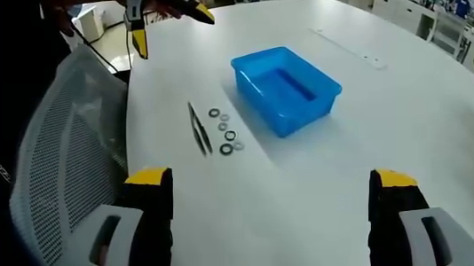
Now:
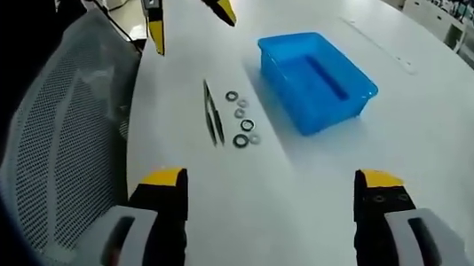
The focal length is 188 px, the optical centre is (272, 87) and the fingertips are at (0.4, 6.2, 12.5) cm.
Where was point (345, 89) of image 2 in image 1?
[314, 93]
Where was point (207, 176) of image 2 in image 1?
[197, 183]
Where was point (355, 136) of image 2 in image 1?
[328, 132]
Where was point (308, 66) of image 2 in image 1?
[279, 78]
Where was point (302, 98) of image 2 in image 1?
[275, 106]
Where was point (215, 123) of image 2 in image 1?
[202, 137]
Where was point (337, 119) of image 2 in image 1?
[309, 119]
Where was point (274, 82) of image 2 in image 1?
[250, 96]
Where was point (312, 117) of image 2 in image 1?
[286, 121]
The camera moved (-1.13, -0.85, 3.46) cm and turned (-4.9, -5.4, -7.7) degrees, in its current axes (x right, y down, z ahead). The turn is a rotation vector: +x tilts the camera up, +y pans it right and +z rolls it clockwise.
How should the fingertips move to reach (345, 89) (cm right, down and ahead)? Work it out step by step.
Match in image 1: (314, 93)
Lens distortion: too large to triangulate
Depth by eye ≈ 28.9 cm
Right of the camera ≈ 11.8 cm
Down from the camera ≈ 0.4 cm
From the fingertips = (right, down, depth) - fingertips = (11.8, 0.4, 28.9) - (0.4, 6.2, 12.5) = (11.4, -5.8, 16.4) cm
Between the fingers? no
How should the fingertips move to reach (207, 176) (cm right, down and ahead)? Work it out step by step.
Match in image 1: (197, 183)
Lens distortion: too large to triangulate
Depth by eye ≈ 18.2 cm
Right of the camera ≈ -7.2 cm
Down from the camera ≈ 9.8 cm
From the fingertips = (right, down, depth) - fingertips = (-7.2, 9.8, 18.2) - (0.4, 6.2, 12.5) = (-7.6, 3.6, 5.7) cm
Between the fingers? no
